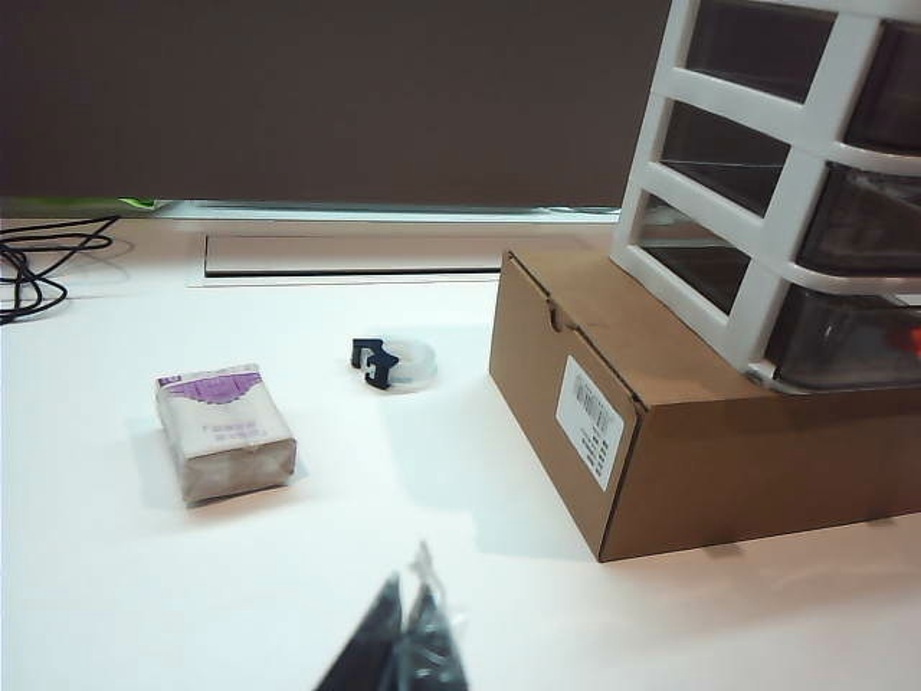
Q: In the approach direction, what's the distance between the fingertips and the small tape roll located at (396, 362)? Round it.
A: About 0.30 m
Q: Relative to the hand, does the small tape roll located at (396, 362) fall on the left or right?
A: Left
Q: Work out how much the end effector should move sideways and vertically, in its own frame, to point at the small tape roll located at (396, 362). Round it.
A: Left: 0.04 m; down: 0.14 m
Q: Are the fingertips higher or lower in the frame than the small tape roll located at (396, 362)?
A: Lower
